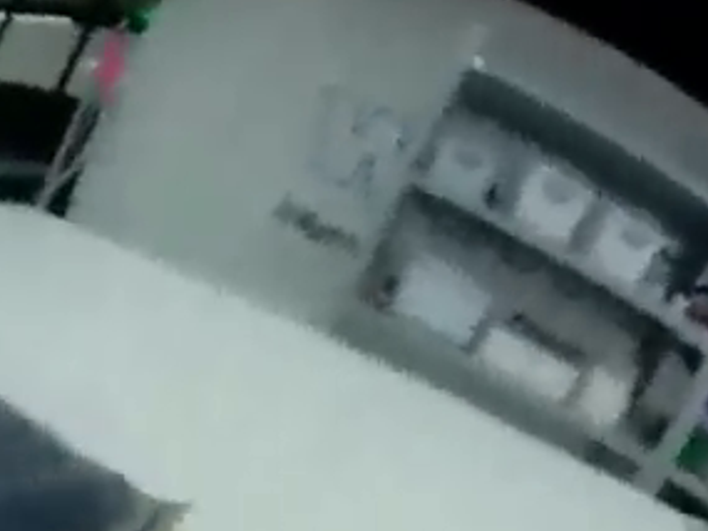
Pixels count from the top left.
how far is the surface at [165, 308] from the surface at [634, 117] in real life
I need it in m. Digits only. 2.679
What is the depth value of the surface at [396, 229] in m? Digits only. 2.617
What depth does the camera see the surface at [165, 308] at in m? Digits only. 0.691
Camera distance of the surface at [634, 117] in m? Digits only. 2.507
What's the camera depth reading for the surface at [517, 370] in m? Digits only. 2.211
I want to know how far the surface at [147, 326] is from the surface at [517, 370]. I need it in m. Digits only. 1.927
